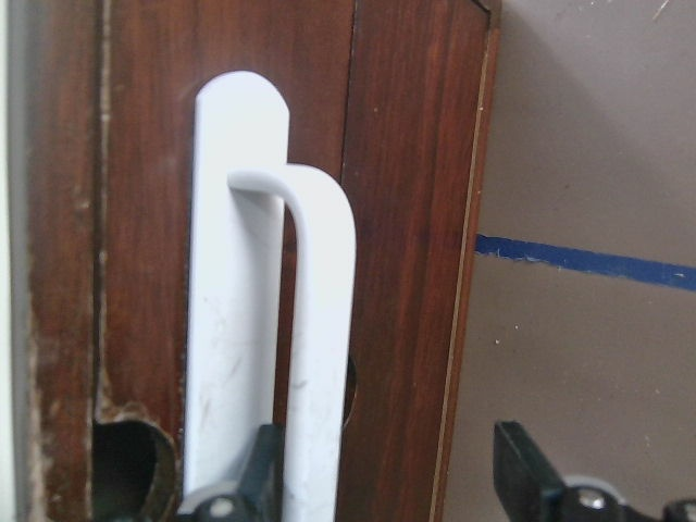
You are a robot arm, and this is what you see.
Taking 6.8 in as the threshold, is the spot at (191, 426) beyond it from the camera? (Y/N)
N
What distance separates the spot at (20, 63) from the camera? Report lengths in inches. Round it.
4 in from the camera.
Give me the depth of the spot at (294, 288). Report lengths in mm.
About 155 mm from the camera.
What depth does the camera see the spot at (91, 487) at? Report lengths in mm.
The camera is 113 mm from the spot at (91, 487).
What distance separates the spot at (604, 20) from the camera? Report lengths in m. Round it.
Maybe 0.22 m.
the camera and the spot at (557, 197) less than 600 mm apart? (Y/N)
Y
